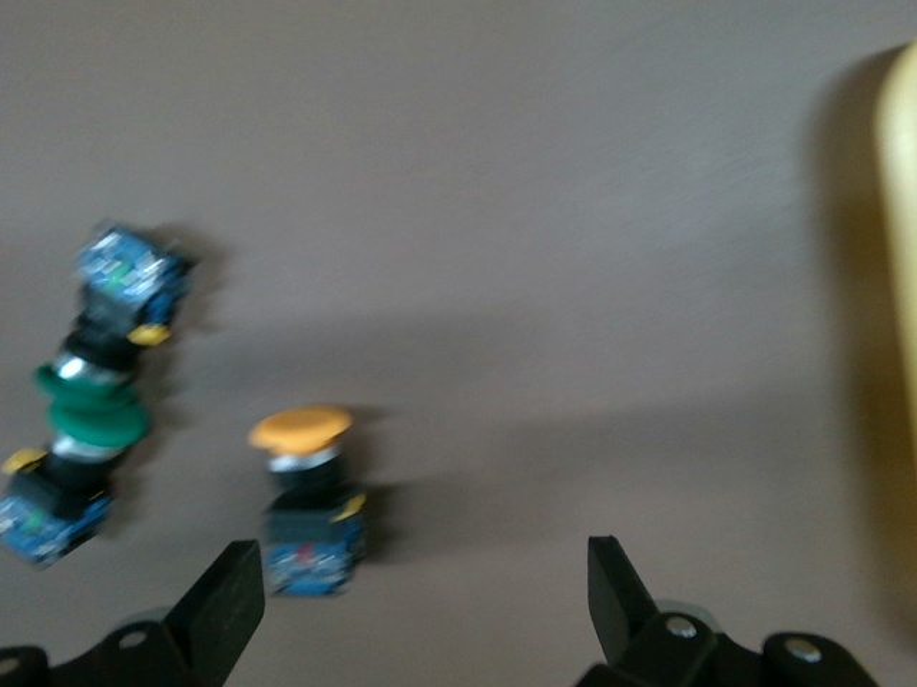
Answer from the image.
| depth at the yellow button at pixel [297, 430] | 23.3 cm |
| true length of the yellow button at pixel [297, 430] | 3.9 cm |
